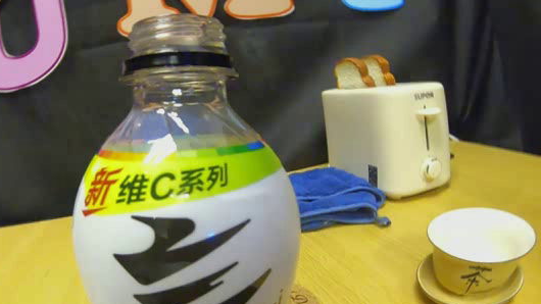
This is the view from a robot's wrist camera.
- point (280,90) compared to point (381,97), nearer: point (381,97)
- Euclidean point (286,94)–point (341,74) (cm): 18.1
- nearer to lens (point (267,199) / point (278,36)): point (267,199)
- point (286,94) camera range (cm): 72.3
